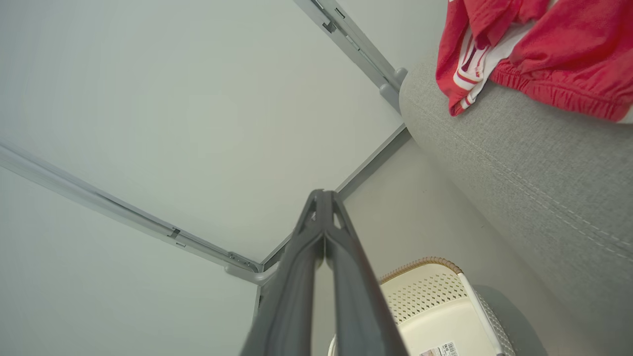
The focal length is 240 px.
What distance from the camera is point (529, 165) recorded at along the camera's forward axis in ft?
0.683

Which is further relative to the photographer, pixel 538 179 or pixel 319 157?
pixel 319 157

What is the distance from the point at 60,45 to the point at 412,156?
1.149 meters

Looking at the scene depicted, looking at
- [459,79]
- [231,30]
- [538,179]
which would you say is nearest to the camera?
[538,179]

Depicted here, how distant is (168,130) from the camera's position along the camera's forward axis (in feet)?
2.690

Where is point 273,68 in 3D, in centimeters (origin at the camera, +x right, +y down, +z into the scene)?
(-13.2, -33.9, 75.3)

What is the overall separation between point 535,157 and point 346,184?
0.788m

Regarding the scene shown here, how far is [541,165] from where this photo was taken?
0.652 ft

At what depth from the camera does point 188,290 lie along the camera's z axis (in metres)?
0.844

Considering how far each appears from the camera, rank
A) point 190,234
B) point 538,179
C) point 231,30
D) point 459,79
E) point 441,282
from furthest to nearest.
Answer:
1. point 190,234
2. point 231,30
3. point 441,282
4. point 459,79
5. point 538,179

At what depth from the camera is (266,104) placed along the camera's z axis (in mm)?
806

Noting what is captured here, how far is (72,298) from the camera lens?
2.054 feet

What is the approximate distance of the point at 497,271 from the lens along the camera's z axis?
0.465 meters

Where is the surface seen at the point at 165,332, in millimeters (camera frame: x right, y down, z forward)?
(-454, 469, 713)

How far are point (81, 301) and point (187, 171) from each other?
1.581ft

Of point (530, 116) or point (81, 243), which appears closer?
point (530, 116)

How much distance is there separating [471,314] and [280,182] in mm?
710

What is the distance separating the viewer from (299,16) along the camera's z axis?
0.688 m

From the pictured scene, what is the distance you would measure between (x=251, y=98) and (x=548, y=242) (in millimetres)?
785

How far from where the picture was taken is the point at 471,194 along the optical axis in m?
0.312

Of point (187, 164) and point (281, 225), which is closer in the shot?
point (187, 164)

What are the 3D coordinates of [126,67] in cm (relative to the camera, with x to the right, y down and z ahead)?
(-57.4, -33.3, 71.3)

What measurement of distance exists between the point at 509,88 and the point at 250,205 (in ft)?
3.009
